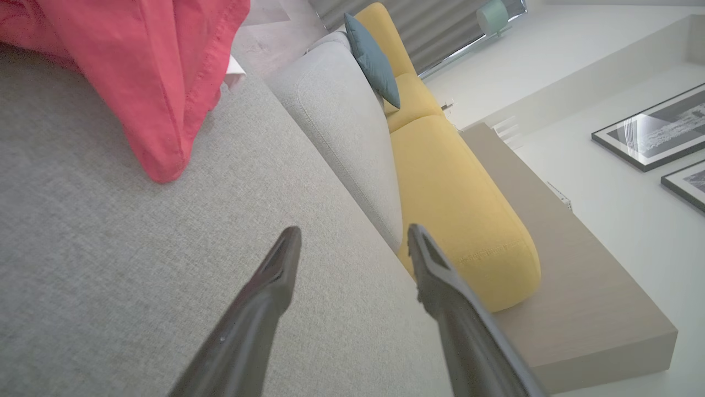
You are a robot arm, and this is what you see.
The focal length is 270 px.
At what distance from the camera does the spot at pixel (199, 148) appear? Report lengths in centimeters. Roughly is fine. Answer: I'd estimate 21 centimeters.
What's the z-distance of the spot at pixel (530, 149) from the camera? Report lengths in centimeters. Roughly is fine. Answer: 179 centimeters or so.
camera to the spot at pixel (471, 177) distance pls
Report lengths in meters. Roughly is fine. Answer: The camera is 0.99 meters from the spot at pixel (471, 177).
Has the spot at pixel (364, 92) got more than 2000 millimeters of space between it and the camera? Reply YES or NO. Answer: NO
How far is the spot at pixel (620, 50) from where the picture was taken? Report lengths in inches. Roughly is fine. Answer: Looks like 61 inches.
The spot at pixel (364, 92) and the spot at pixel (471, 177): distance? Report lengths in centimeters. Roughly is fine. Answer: About 58 centimeters, straight-line.
